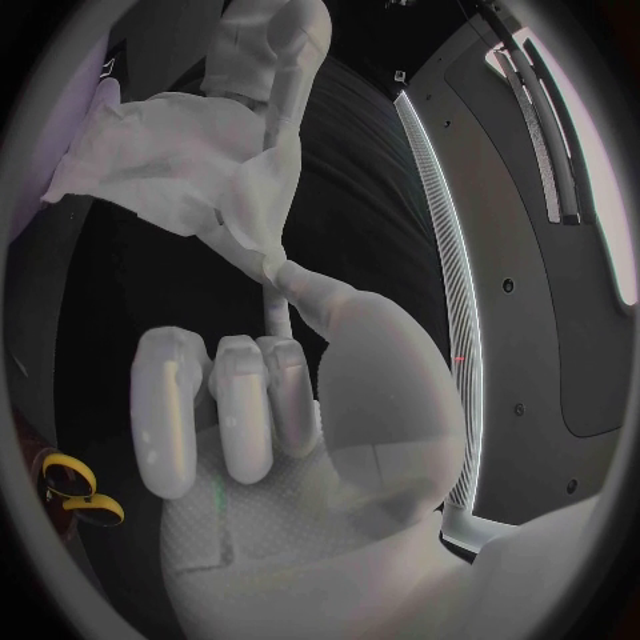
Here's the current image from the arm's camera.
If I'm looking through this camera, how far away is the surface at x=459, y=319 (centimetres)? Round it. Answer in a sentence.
It's roughly 98 centimetres from the lens.
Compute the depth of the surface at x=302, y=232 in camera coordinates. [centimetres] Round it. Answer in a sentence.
Its depth is about 63 centimetres.
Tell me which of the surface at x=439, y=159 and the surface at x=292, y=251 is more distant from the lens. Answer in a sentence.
It would be the surface at x=439, y=159.
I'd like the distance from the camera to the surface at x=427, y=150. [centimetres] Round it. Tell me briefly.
Depth: 128 centimetres.
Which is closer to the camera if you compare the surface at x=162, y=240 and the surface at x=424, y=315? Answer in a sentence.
The surface at x=162, y=240 is closest.
